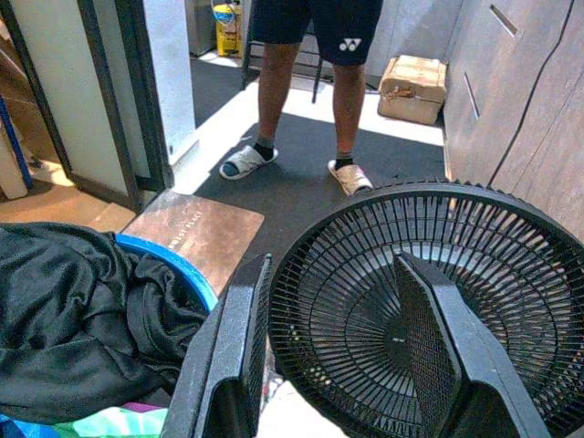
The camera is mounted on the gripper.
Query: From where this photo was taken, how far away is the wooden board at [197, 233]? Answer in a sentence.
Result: The wooden board at [197, 233] appears at a camera distance of 113.2 centimetres.
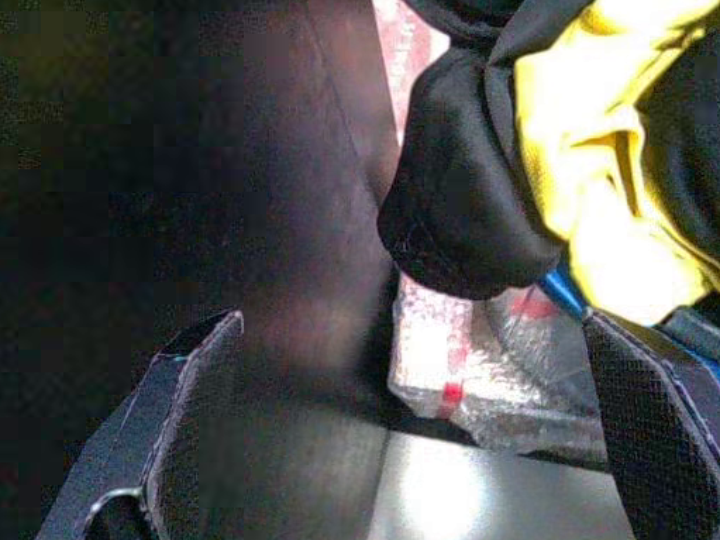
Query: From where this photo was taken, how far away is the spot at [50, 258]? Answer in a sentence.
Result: The spot at [50, 258] appears at a camera distance of 13.5 centimetres.
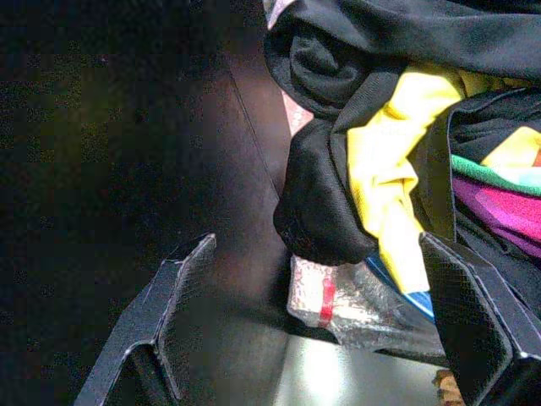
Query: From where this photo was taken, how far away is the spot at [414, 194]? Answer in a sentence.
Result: The spot at [414, 194] appears at a camera distance of 17.8 centimetres.
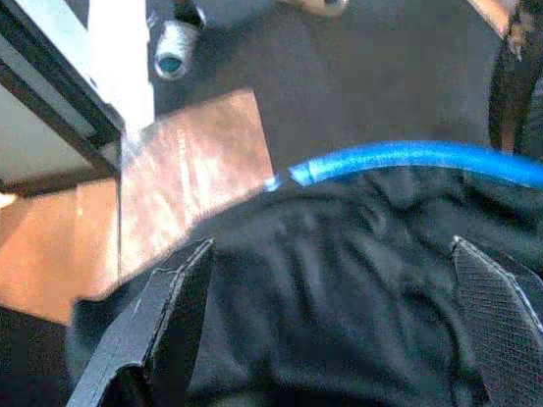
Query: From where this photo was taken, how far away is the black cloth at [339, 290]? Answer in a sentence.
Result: The black cloth at [339, 290] appears at a camera distance of 17.7 centimetres.
